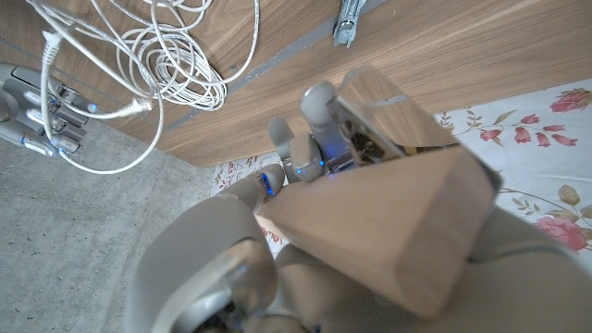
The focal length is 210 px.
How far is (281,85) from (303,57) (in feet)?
0.269

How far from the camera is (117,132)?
76.9cm

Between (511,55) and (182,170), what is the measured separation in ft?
3.436

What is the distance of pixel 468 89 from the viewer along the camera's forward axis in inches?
14.33

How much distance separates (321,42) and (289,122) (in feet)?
0.758

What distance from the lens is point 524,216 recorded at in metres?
0.304

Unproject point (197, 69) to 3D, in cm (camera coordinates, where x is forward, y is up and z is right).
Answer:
(42.9, 19.5, -19.6)

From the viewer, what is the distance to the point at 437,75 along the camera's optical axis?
1.152 ft

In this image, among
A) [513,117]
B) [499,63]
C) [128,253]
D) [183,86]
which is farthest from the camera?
[128,253]

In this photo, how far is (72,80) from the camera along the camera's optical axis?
0.530 m

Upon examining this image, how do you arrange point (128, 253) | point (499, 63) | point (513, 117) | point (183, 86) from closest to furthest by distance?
1. point (499, 63)
2. point (513, 117)
3. point (183, 86)
4. point (128, 253)

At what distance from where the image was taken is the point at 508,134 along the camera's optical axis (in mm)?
348

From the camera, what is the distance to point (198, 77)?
44.0 cm

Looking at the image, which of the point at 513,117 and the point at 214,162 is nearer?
the point at 513,117

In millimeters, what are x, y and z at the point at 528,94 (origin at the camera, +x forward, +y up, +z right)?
(350, 120, 403)

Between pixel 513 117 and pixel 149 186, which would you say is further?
pixel 149 186

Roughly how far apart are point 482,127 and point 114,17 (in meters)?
0.673

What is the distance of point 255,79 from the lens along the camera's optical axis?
0.425 meters

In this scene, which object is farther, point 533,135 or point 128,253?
point 128,253

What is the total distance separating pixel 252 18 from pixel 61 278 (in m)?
0.879

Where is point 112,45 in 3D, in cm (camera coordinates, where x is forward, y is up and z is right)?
(41.0, 23.0, -35.6)

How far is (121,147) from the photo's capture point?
2.537 feet

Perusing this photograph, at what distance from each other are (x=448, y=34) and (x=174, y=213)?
1.007m
